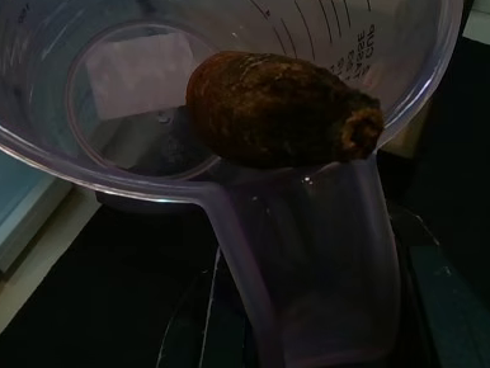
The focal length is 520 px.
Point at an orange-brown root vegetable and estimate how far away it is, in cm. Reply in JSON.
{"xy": [282, 109], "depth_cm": 6.9}
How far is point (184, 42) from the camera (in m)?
0.167
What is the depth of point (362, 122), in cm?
6.3
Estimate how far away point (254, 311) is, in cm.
7.1
